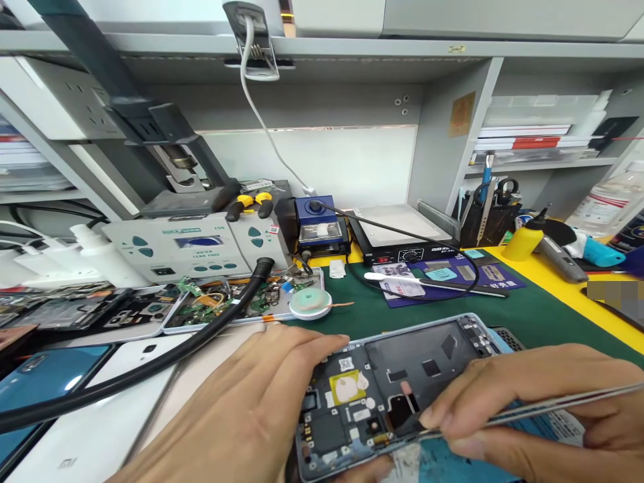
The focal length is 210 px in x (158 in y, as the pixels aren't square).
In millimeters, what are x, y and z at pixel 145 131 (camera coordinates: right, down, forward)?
(-186, -157, 266)

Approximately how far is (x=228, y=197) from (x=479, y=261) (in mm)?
409

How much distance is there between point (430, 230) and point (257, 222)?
10.37 inches

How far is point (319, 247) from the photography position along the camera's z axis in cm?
38.2

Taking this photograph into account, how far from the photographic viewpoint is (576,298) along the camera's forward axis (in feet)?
0.79

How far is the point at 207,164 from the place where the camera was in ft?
1.00

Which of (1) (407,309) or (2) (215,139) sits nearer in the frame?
(1) (407,309)

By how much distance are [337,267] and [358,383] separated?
21.6 cm

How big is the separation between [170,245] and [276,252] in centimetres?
12.6

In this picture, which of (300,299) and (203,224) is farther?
(203,224)

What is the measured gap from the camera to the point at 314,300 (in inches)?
9.86

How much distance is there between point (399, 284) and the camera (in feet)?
0.95

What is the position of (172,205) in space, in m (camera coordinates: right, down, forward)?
(-0.179, -0.059, 0.296)

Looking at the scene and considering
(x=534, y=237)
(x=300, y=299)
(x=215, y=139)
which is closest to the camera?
(x=300, y=299)

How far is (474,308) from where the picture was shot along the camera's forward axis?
237mm

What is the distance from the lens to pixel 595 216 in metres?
0.32

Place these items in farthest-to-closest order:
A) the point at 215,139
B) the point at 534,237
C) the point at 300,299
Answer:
the point at 215,139, the point at 534,237, the point at 300,299

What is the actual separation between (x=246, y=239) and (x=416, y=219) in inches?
11.41

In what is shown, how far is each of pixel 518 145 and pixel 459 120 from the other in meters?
0.10

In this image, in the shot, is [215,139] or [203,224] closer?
[203,224]

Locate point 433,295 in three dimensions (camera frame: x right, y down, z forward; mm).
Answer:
(148, 95, 265)

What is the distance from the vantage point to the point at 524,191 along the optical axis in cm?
47.4

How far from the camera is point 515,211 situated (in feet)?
1.02
